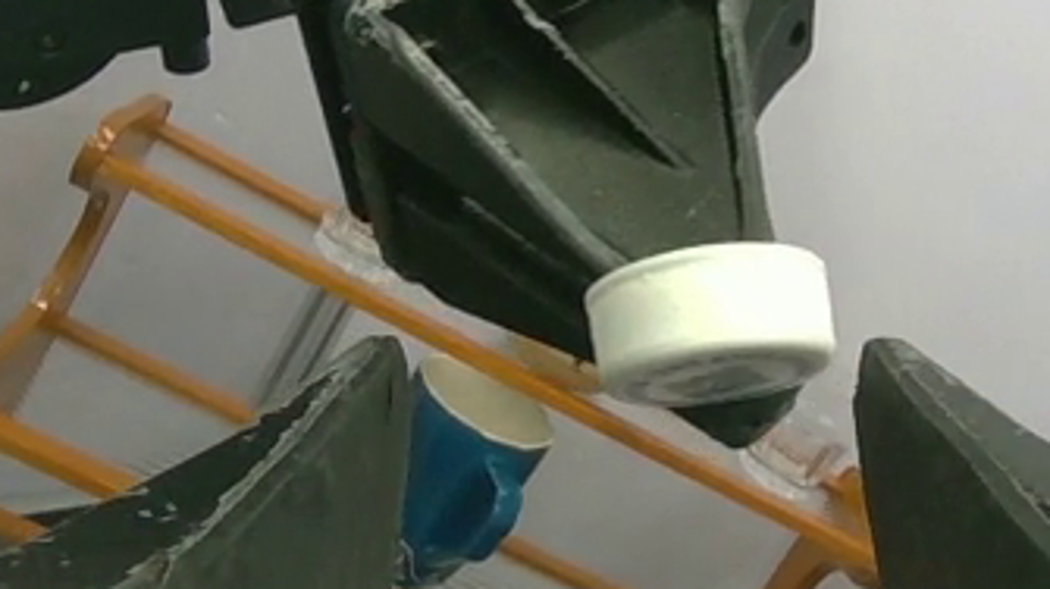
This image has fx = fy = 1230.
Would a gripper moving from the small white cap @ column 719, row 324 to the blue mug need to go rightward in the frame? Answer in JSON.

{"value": "no"}

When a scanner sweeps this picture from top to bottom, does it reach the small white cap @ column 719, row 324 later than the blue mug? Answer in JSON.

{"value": "no"}

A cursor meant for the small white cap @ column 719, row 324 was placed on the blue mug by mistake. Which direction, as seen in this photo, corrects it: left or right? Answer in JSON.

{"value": "right"}

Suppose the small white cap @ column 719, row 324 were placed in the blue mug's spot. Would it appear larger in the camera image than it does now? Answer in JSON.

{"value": "no"}

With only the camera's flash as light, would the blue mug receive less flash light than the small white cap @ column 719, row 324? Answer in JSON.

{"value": "yes"}

